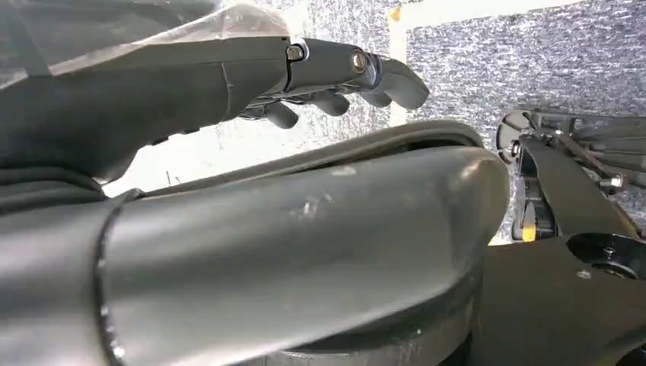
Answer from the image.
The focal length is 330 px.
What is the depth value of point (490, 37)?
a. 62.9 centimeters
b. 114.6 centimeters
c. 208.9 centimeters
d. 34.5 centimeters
a
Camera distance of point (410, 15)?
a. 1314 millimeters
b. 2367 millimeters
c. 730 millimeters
c
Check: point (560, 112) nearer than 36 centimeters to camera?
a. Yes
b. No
b
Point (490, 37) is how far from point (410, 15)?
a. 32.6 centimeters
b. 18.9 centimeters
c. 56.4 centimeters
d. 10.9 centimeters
b
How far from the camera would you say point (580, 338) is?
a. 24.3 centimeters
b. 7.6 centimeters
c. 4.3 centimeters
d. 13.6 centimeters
d
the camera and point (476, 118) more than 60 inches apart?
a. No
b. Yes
a
